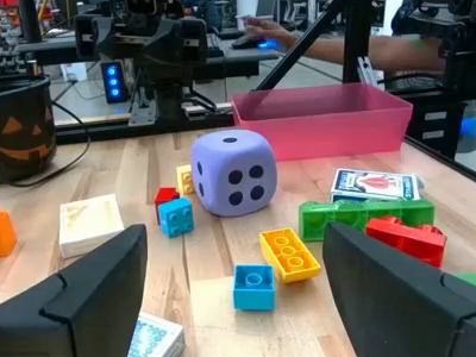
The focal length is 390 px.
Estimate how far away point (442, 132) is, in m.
0.78
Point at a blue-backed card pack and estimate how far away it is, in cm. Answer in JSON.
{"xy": [359, 186], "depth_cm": 43.5}
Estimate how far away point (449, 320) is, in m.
0.06
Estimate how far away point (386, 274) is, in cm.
7.7
